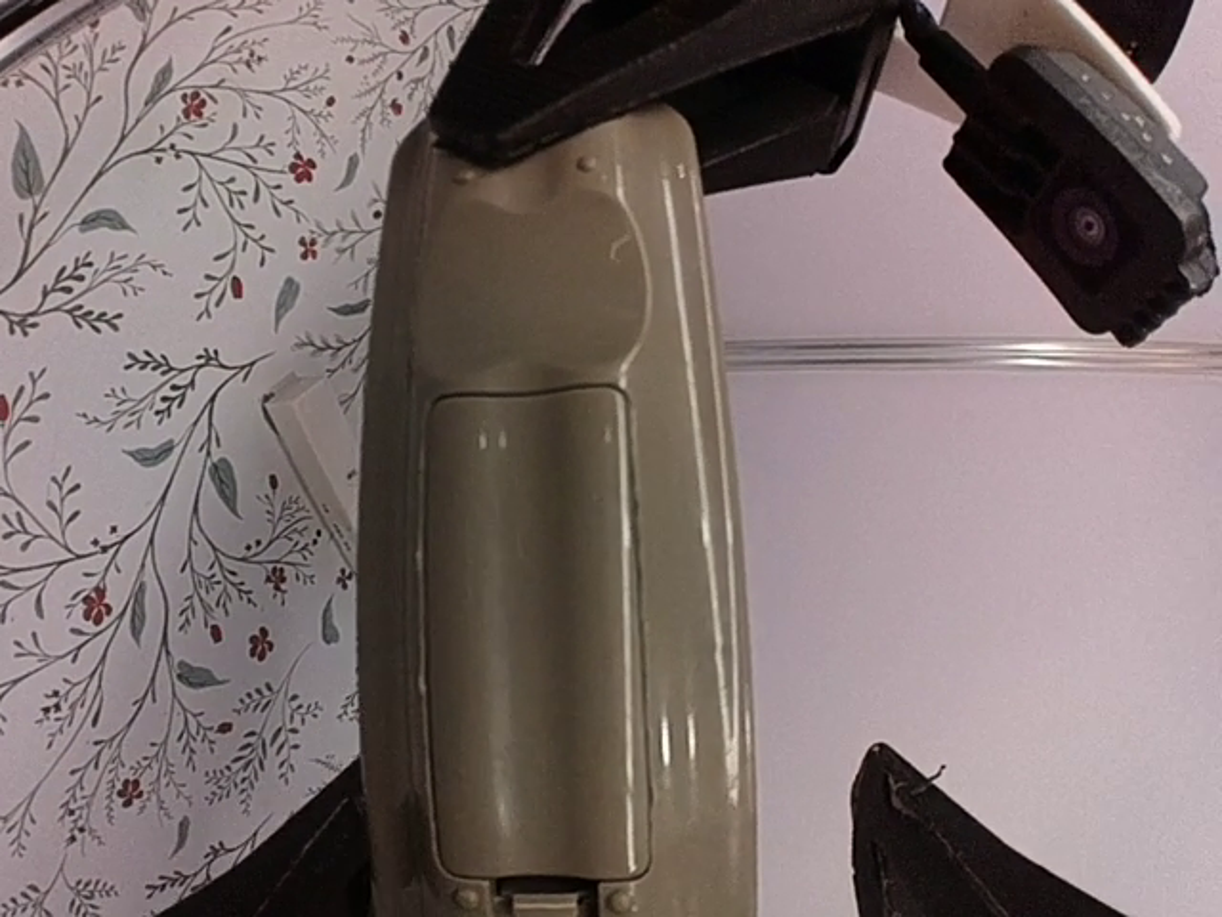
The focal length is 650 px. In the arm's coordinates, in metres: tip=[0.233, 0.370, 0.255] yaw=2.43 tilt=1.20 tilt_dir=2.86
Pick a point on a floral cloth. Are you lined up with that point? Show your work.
Floral cloth: pixel (197, 148)
Where the gripper would land if it went straight down: (57, 588)
Error right in the image ≈ 0.067 m
Error up in the image ≈ 0.198 m
Image right, in the arm's axes = (cos(yaw), sin(yaw)) = (cos(2.43), sin(2.43)) = (-0.757, 0.653)
Image up, in the arm's axes = (-sin(yaw), cos(yaw)) = (-0.653, -0.757)
Move = error right × image right + error up × image up = 0.067 × (-0.757, 0.653) + 0.198 × (-0.653, -0.757) = (-0.180, -0.106) m
Target = tip + move = (0.233, 0.370) + (-0.180, -0.106) = (0.053, 0.264) m
Length of the move = √((-0.180)² + (-0.106)²) = 0.209 m
Lined up (within 0.02 m)? 0.209 ≥ 0.02, so no
